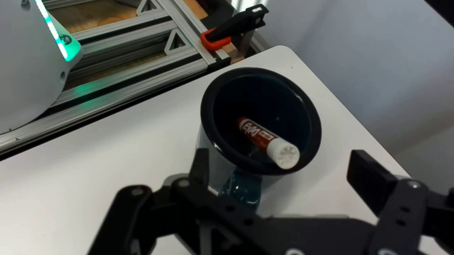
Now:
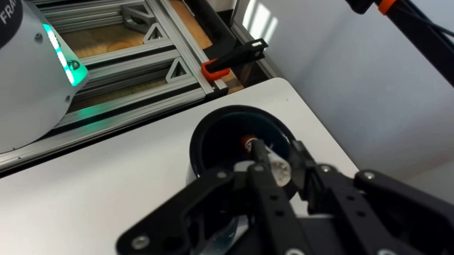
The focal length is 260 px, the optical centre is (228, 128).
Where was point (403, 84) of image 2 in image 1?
[401, 53]
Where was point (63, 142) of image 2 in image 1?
[62, 121]
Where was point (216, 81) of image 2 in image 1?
[217, 51]
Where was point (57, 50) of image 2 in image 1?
[47, 19]
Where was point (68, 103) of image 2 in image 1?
[63, 80]
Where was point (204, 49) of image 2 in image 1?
[201, 19]
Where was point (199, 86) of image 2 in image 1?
[200, 57]
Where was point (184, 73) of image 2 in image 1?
[183, 44]
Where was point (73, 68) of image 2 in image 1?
[65, 43]
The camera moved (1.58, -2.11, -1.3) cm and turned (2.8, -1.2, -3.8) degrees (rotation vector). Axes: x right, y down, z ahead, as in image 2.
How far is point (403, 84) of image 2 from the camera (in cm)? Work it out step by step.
Match in image 1: (401, 53)
Lens distortion: small
With the camera's turn undone = (401, 53) rotated by (-2.8, 1.2, 3.8) degrees = (411, 77)
Parallax in x = 411 - 403 = 8 px, too small to triangulate
Depth ≈ 91.3 cm
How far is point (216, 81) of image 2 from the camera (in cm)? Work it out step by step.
Match in image 1: (217, 51)
Lens distortion: small
With the camera's turn undone = (217, 51) rotated by (-2.8, 1.2, 3.8) degrees = (227, 64)
Parallax in y = 64 - 81 = -17 px
Pixels from centre = 64 - 128 = -64 px
Depth = (focal length * move down - pixels from centre * move ahead) / parallax = (260 * (-2.11) - (-64) * (-1.3)) / (-17) = (-548.6 - 83.2) / (-17) = -631.8 / (-17) = 37.2 cm
